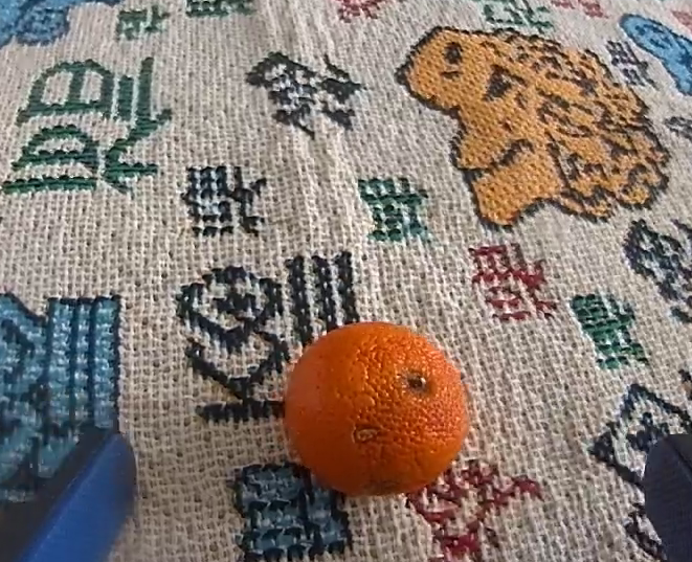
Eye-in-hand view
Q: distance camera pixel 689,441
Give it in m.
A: 0.10 m
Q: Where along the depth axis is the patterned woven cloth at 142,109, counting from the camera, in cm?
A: 17 cm
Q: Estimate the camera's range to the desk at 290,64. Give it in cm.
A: 19 cm
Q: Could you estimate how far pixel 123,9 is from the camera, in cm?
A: 20 cm
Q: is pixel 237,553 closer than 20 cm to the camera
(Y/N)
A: Y
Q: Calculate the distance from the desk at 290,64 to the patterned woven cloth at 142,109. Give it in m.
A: 0.05 m
